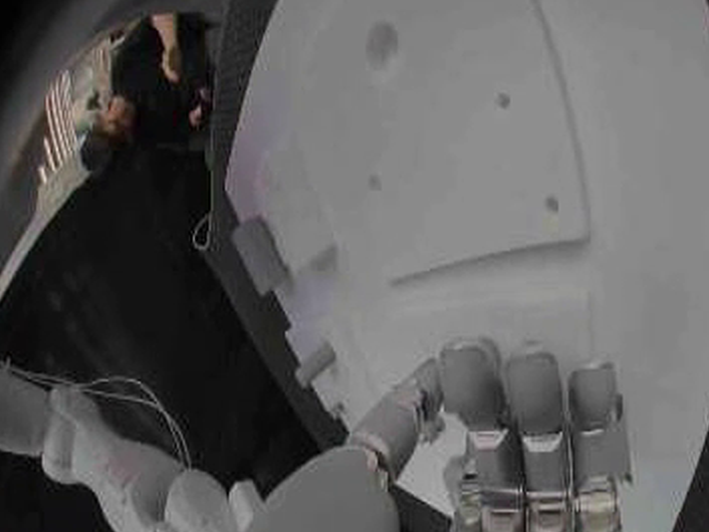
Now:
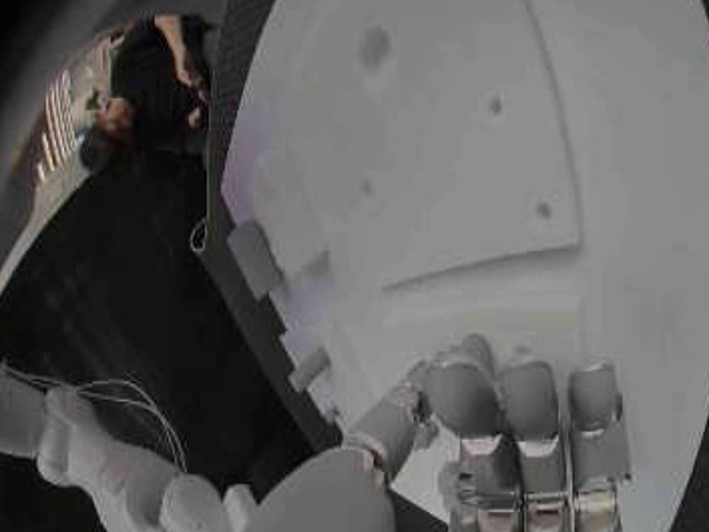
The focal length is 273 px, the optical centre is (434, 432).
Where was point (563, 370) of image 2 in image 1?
[566, 367]
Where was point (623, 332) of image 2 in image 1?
[630, 326]
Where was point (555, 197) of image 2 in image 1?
[562, 191]
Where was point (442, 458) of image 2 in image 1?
[448, 453]
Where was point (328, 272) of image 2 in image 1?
[334, 267]
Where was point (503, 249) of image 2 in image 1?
[510, 243]
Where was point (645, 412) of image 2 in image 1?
[652, 406]
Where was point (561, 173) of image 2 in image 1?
[568, 167]
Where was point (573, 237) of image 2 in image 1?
[581, 231]
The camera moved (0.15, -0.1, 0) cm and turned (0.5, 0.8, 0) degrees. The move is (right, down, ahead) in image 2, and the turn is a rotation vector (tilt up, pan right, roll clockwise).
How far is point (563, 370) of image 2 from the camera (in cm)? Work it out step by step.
In image 1: (566, 367)
Lens distortion: too large to triangulate
Depth by eye ≈ 10.0 cm
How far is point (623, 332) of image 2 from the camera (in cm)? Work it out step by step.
In image 1: (630, 326)
Lens distortion: too large to triangulate
Depth by eye ≈ 8.2 cm
